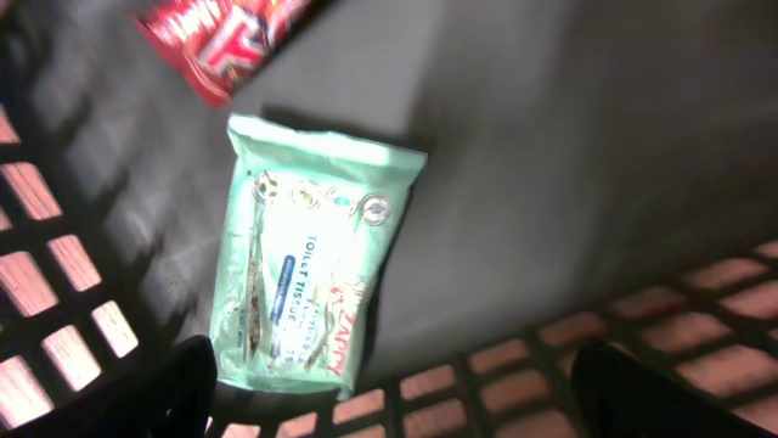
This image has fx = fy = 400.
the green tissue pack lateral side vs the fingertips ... left
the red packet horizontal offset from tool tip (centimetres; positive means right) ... -6.7
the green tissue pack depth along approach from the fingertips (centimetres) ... 8.1
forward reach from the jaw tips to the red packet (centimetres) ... 10.6
